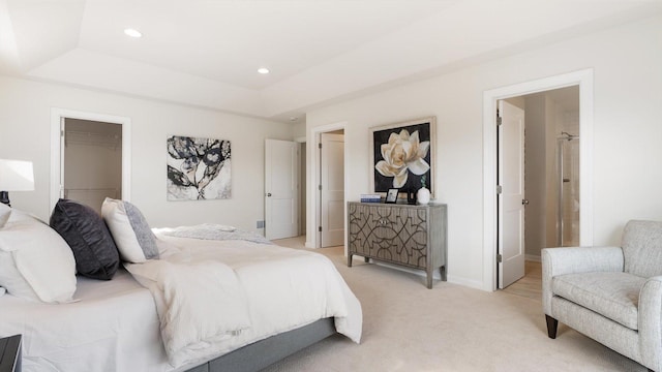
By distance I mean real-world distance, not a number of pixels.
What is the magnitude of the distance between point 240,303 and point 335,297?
2.12ft

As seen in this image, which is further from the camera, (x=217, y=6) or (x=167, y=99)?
(x=167, y=99)

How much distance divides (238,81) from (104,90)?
1.72 meters

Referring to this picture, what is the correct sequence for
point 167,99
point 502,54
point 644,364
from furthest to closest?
1. point 167,99
2. point 502,54
3. point 644,364

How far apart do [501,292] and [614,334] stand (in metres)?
1.42

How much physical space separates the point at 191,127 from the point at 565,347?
5206mm

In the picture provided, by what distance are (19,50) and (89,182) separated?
3528 mm

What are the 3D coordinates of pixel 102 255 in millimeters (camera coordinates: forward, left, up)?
(1646, 1186, -363)

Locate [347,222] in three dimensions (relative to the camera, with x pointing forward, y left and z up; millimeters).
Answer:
(4328, -219, -502)

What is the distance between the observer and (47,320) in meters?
1.19

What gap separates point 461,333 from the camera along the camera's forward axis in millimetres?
2268

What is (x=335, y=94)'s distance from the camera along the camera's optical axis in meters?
4.36

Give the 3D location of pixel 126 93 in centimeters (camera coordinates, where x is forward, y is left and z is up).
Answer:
(426, 275, 125)

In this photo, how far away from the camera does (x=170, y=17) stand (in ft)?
9.72

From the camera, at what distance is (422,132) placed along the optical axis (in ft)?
12.1

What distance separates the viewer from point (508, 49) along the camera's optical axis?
285cm

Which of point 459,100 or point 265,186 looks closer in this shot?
point 459,100

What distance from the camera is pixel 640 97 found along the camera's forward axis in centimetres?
238

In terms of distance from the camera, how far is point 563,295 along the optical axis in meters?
2.06

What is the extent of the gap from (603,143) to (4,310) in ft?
12.3

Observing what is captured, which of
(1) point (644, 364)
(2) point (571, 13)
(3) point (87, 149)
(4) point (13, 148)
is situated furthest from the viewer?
(3) point (87, 149)

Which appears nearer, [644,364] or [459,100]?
[644,364]

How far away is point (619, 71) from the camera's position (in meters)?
2.47
